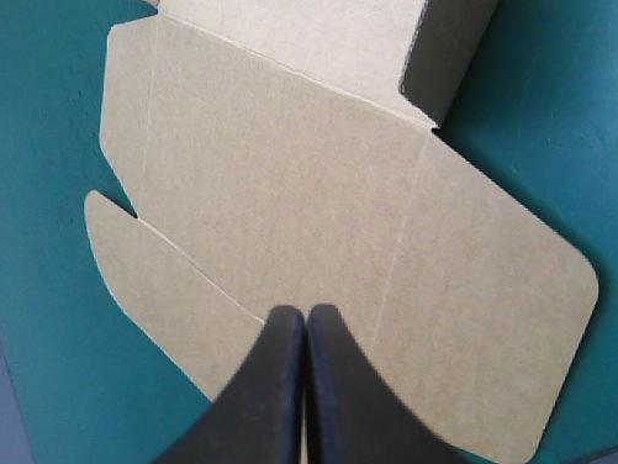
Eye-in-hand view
Query: In this picture, how far from the camera is point (14, 249)?
A. 78.4 centimetres B. 135.8 centimetres
Result: A
Query: how far apart point (63, 437) and point (17, 107)
A. 24.1 centimetres B. 39.3 centimetres
Result: B
Query: Which lies at the greater depth: point (63, 437) or point (360, 460)?
A. point (360, 460) B. point (63, 437)
Result: B
